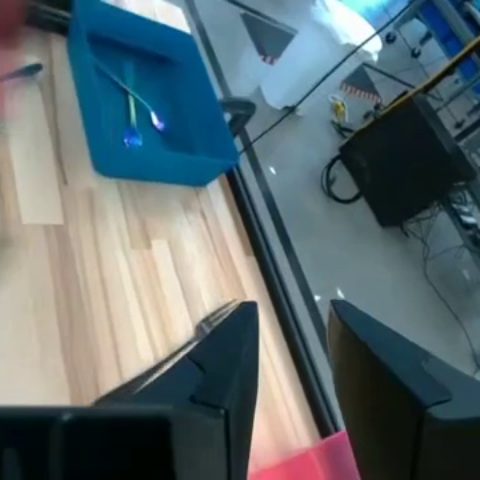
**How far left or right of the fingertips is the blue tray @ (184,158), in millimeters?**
left by 99 millimeters

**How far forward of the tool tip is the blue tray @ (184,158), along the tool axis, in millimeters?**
436 millimeters

